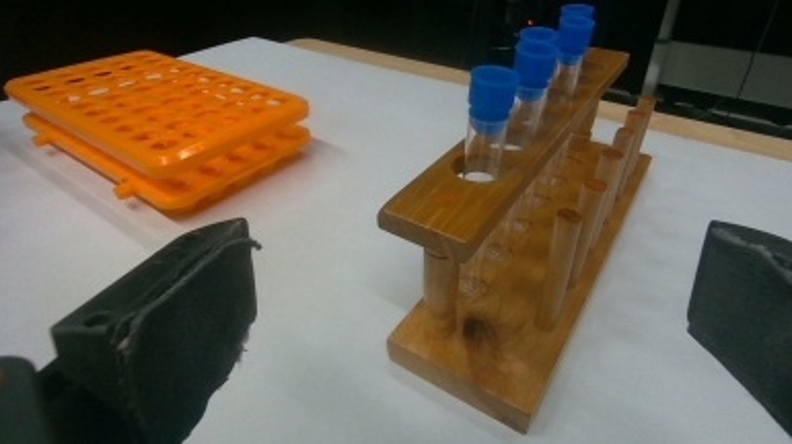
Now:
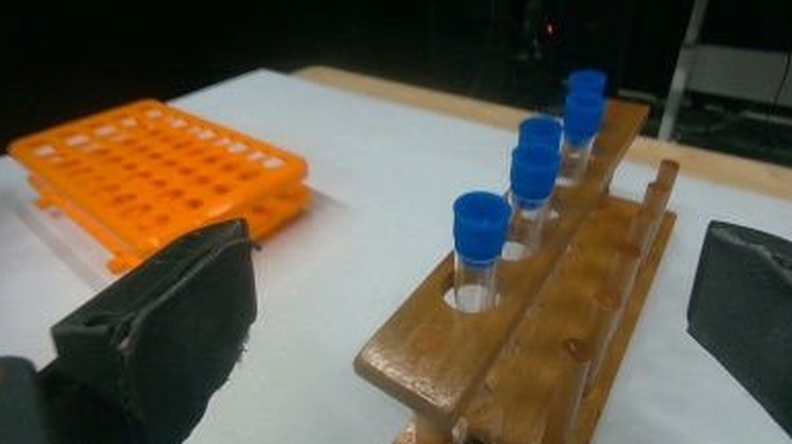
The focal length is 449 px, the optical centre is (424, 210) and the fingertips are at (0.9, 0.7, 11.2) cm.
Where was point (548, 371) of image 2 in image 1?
[538, 269]
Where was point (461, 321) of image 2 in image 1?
[470, 187]
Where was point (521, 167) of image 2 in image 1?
[525, 55]
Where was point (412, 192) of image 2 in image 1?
[407, 139]
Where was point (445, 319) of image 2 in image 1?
[456, 185]
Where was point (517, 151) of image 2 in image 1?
[521, 45]
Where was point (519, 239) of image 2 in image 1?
[516, 141]
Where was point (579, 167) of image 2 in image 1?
[567, 90]
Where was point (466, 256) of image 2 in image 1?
[478, 118]
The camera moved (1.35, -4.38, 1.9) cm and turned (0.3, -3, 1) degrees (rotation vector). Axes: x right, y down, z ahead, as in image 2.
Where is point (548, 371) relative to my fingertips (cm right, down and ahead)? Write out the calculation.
In image 1: (538, 269)
Lens distortion: small
Corrected for the turn = (538, 269) rotated by (-0.3, 3, -1) degrees = (565, 270)
Shift in y = 270 − 371 = -101 px
Pixels from centre = 270 − 210 = 60 px
Depth = (focal length × move down − pixels from centre × move ahead) / shift = (449 × (-4.38) − 60 × 1.9) / (-101) = (-1966.62 − 114) / (-101) = -2080.62 / (-101) = 20.6 cm
Right of the camera = (x − centre x) × depth / focal length = (548 − 424) × 20.6 / 449 = 5.7 cm
Down from the camera = (y − centre y) × depth / focal length = (371 − 210) × 20.6 / 449 = 7.4 cm
Offset = (right, down, depth) − fingertips = (5.7, 7.4, 20.6) − (0.9, 0.7, 11.2) = (4.8, 6.7, 9.4) cm
Is that point where the fingertips would close? no
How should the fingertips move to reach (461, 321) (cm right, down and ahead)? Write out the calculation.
In image 1: (470, 187)
Lens distortion: small
Corrected for the turn = (470, 187) rotated by (-0.3, 3, -1) degrees = (493, 188)
Shift in y = 188 − 321 = -133 px
Pixels from centre = 188 − 210 = -22 px
Depth = (focal length × move down − pixels from centre × move ahead) / shift = (449 × (-4.38) − (-22) × 1.9) / (-133) = (-1966.62 − (-41.8)) / (-133) = -1924.82 / (-133) = 14.5 cm
Right of the camera = (x − centre x) × depth / focal length = (461 − 424) × 14.5 / 449 = 1.2 cm
Down from the camera = (y − centre y) × depth / focal length = (321 − 210) × 14.5 / 449 = 3.6 cm
Offset = (right, down, depth) − fingertips = (1.2, 3.6, 14.5) − (0.9, 0.7, 11.2) = (0.3, 2.9, 3.3) cm
Is that point where the fingertips would close? no
